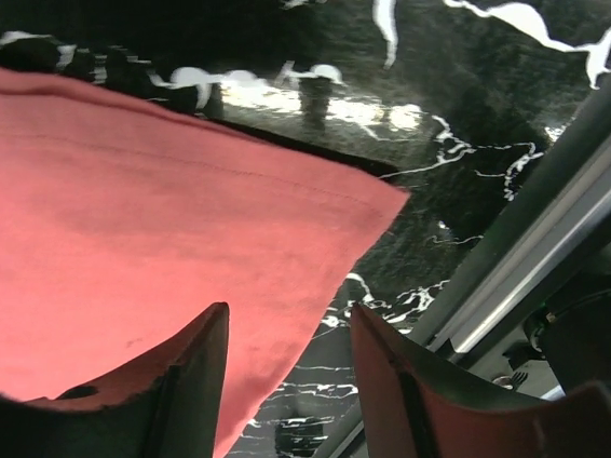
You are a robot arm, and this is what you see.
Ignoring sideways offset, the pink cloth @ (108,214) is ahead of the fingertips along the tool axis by 1.5in.
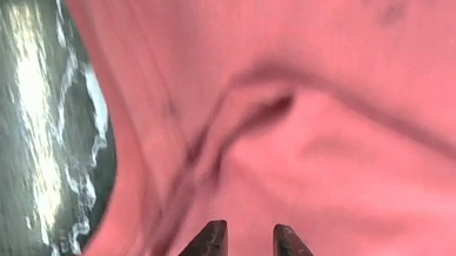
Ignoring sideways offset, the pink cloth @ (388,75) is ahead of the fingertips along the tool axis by 2.8in.
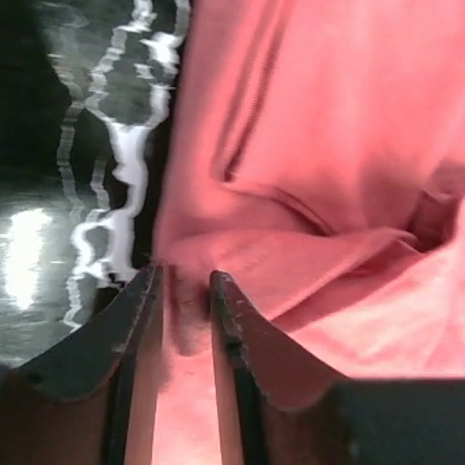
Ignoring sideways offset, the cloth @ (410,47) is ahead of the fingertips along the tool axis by 3.1in.
